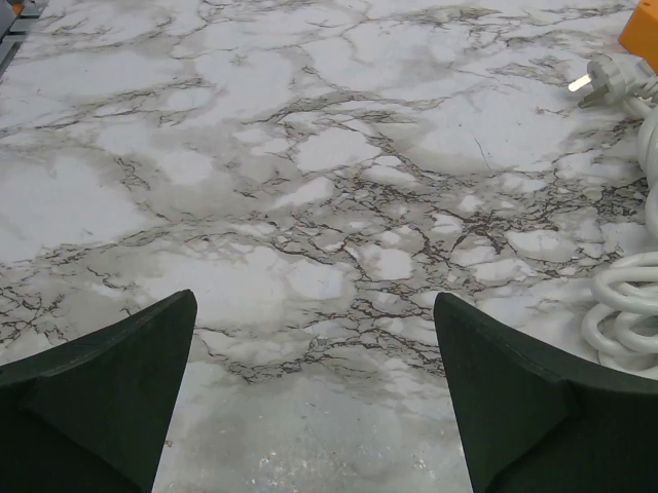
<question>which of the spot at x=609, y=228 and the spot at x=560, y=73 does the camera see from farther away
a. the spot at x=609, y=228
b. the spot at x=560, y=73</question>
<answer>b</answer>
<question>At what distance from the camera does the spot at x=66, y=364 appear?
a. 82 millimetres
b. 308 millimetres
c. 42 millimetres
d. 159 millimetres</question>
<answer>a</answer>
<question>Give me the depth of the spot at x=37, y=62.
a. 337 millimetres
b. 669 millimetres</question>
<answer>a</answer>
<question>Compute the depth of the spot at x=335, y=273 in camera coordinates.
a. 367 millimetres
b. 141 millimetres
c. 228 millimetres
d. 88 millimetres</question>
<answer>c</answer>
